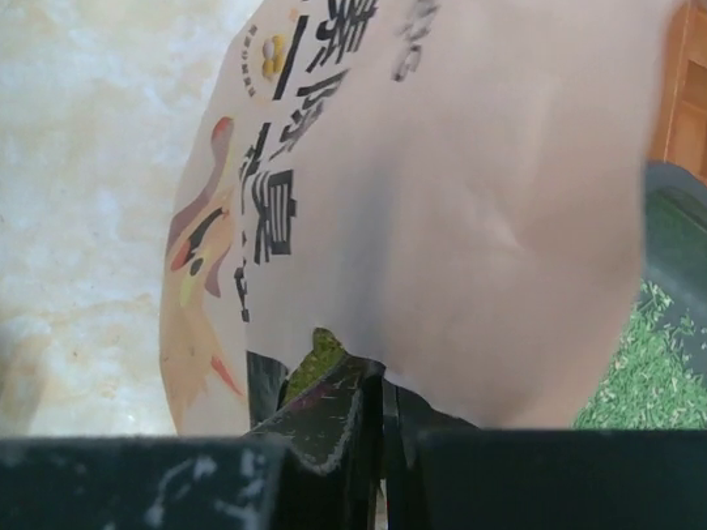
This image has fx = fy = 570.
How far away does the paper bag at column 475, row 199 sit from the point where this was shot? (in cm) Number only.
8.3
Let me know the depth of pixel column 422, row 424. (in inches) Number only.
3.2
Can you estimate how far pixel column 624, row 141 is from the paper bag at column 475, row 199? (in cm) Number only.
2.4
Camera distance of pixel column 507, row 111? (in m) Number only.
0.081
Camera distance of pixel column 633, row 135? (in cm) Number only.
8.0
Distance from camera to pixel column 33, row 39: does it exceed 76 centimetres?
no
